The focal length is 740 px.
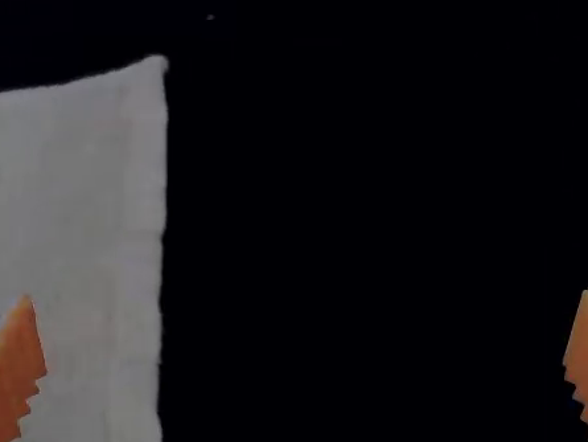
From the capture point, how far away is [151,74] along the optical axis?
30.3 centimetres

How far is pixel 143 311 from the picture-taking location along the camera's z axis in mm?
250

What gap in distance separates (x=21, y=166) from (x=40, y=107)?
31 mm

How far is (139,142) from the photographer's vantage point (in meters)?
0.287

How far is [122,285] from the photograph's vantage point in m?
0.256

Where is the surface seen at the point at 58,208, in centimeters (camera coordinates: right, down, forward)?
(-9.4, -0.5, 27.8)

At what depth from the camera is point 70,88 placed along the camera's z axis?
0.312 meters

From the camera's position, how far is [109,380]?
0.238 metres

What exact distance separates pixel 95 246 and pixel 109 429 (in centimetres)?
7.2

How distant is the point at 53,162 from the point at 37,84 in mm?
52

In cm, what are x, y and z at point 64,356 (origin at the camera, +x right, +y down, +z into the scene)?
(-8.2, 4.9, 24.5)

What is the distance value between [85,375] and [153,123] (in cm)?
10.7

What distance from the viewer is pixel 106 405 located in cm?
23.4

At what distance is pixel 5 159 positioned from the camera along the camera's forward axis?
29.7 centimetres

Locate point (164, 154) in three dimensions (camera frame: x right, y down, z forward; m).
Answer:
(-0.050, -0.026, 0.282)

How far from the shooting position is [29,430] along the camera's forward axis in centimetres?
23.5

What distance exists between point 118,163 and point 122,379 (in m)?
0.090

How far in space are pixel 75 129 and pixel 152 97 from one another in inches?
1.43
